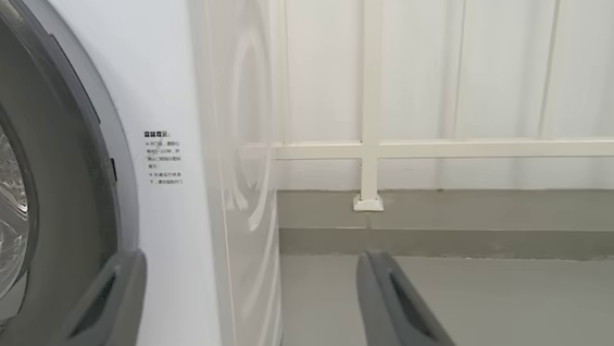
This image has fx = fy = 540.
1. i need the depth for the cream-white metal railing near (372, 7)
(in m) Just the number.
1.187
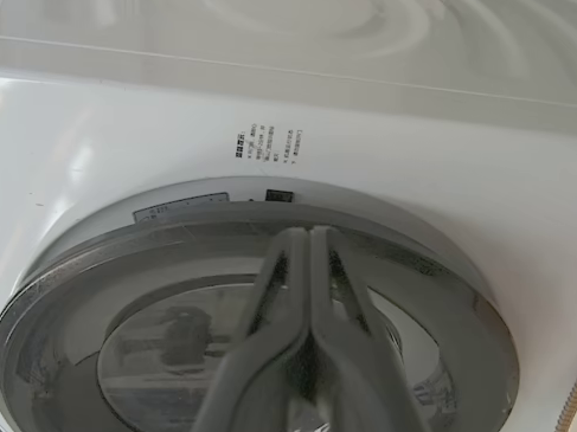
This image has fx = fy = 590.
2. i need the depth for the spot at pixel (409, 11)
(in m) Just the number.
0.582
